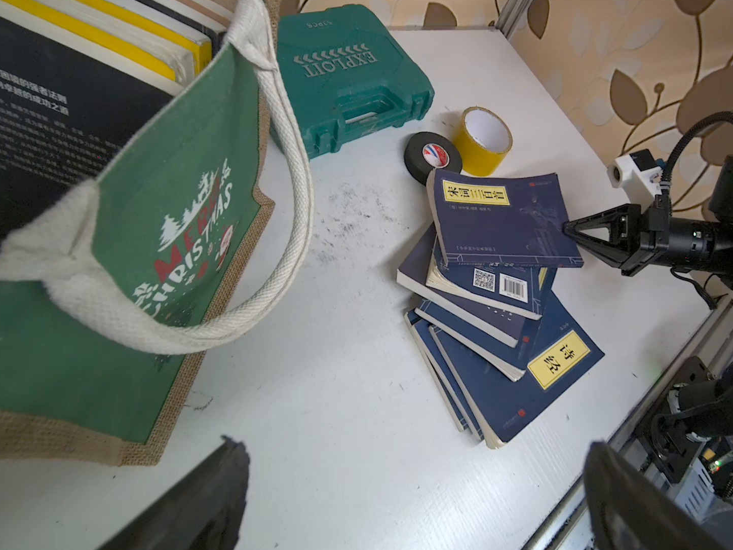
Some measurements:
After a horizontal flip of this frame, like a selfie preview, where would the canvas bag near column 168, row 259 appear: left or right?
right
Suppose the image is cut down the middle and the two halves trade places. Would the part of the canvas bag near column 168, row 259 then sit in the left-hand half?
no
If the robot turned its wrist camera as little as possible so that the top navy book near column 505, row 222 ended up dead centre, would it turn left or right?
right
